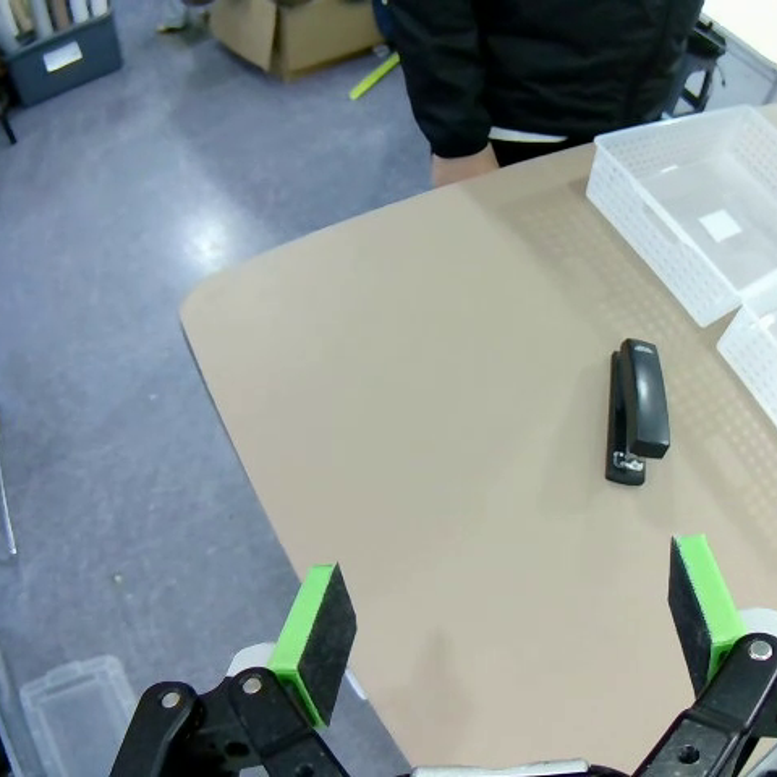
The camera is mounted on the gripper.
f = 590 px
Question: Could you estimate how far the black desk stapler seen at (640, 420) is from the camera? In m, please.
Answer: ~0.421 meters

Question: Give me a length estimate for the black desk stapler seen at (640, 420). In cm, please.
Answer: ~11.7 centimeters

